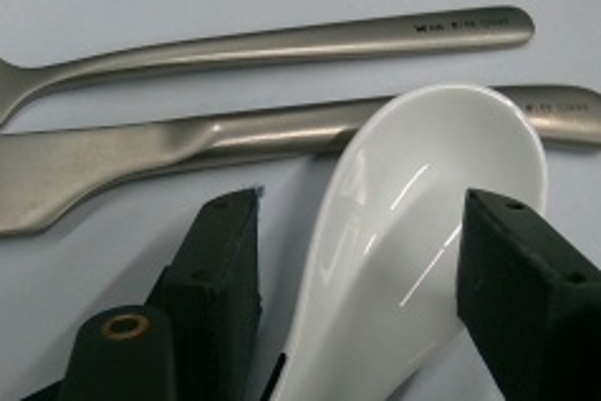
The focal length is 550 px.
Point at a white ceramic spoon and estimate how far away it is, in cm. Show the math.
Position in the image: (397, 238)
Edge pixels: (306, 260), (438, 350)
Apparent size = sqrt((438 - 306)^2 + (350 - 260)^2) = 160 px
Real size ≈ 2.9 cm
Distance = focal length * real size / apparent size = 550 * 2.9 / 160 = 10.0 cm
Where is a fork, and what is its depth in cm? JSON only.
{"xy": [157, 54], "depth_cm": 12.7}
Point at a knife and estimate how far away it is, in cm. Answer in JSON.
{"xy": [157, 155], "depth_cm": 11.5}
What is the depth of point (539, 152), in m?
0.10
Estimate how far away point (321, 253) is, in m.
0.10
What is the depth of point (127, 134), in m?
0.12
